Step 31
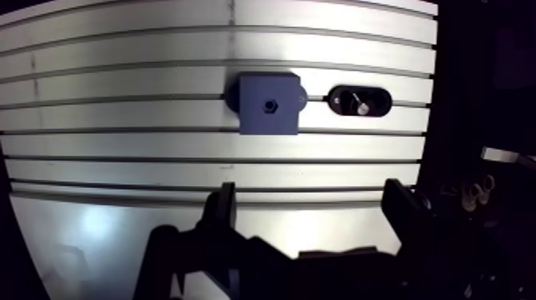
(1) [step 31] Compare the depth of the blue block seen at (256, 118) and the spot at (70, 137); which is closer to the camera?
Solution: blue block seen at (256, 118)
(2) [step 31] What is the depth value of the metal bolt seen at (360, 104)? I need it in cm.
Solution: 40.3
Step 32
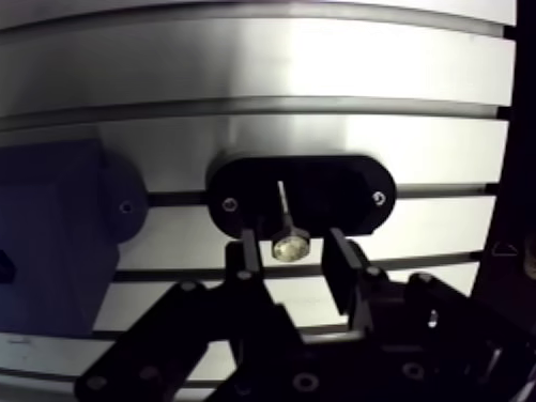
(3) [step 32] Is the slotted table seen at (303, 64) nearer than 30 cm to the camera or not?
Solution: yep
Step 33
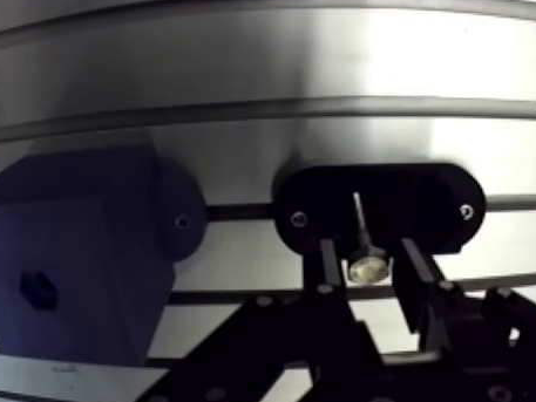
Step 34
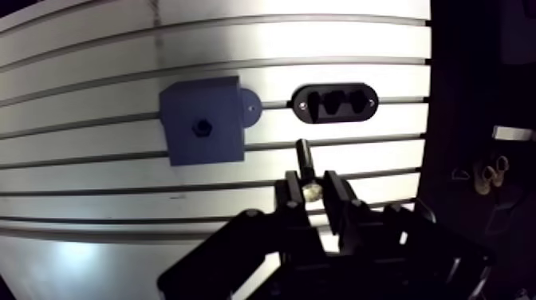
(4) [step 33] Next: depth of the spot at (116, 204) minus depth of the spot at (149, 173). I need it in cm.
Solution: -3.8
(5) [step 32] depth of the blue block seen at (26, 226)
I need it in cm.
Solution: 14.3
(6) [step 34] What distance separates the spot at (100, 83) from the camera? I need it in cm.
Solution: 33.7
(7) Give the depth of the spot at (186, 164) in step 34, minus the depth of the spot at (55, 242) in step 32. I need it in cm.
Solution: 15.0
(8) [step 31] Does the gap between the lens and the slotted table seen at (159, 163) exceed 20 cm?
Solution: yep
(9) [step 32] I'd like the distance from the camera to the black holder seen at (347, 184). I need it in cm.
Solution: 21.0
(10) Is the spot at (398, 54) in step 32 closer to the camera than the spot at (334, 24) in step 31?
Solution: yep
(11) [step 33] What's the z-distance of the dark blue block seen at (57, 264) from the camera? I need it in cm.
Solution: 15.3
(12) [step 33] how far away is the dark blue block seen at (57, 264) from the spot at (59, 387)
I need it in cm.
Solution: 18.0
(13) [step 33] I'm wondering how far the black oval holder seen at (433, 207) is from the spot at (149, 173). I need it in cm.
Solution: 12.8
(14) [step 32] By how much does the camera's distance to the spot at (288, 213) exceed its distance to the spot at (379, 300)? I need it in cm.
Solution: 7.7
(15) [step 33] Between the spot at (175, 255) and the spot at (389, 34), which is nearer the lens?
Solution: spot at (389, 34)
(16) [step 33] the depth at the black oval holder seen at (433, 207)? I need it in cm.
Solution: 19.4
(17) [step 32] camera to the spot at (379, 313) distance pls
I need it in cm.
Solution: 11.0
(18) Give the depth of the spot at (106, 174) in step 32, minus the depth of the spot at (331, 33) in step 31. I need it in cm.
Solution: -21.5
